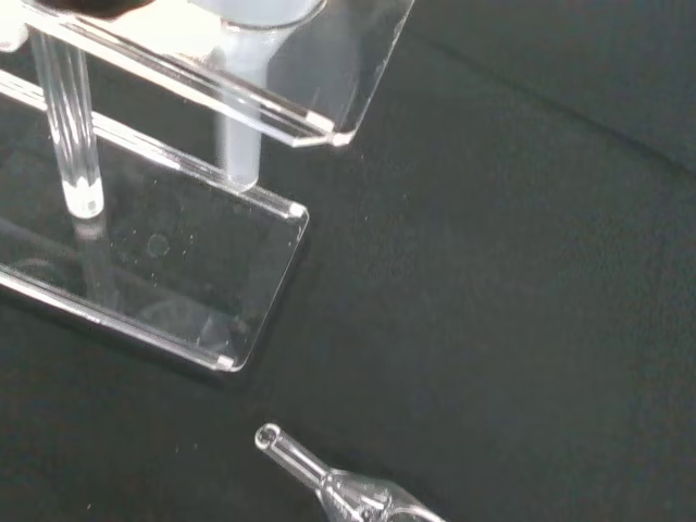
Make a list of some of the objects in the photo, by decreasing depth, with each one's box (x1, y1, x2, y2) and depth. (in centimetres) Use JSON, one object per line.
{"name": "clear acrylic rack", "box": [0, 0, 412, 372], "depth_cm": 32.5}
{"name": "clear glass flask", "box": [256, 424, 445, 522], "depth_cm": 29.7}
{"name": "translucent plastic tube", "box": [32, 32, 104, 219], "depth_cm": 22.6}

